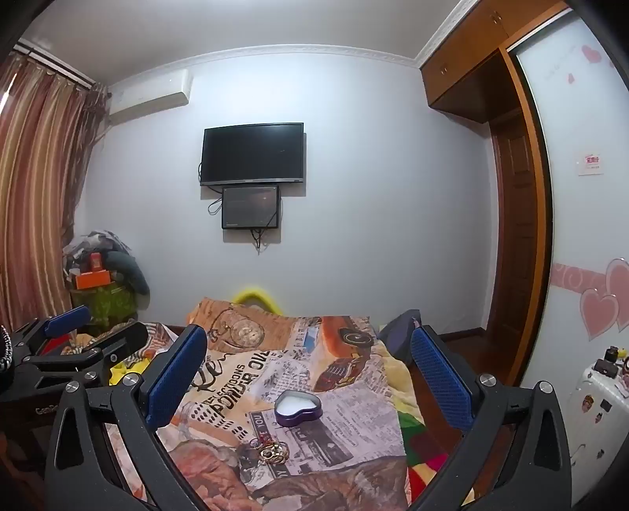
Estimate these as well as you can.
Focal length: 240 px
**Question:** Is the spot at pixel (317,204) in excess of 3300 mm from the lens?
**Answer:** No.

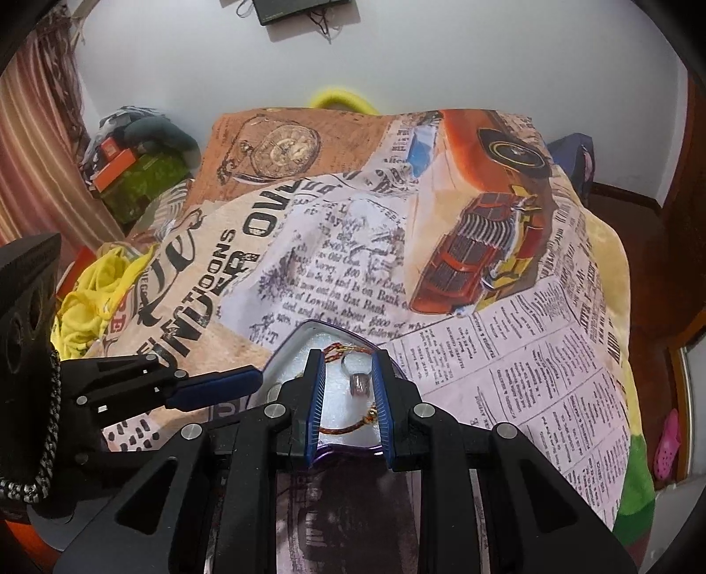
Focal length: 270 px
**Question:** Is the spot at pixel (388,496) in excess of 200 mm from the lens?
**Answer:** No.

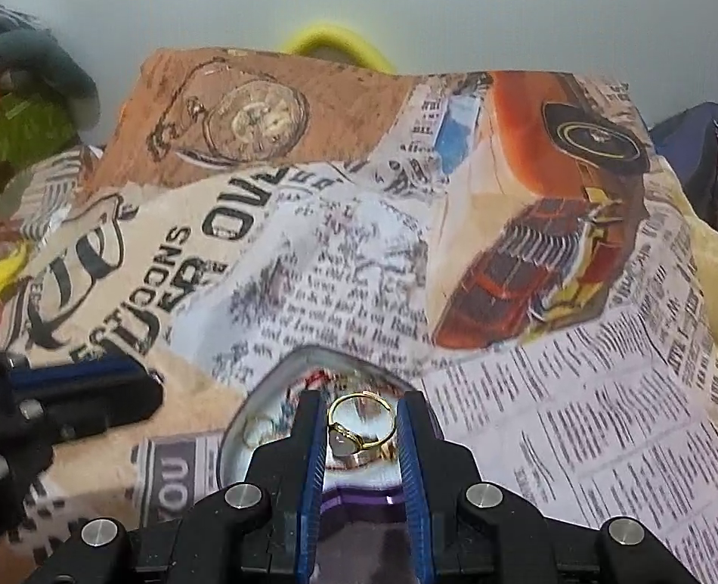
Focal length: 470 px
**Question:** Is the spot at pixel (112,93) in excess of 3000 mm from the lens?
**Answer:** No.

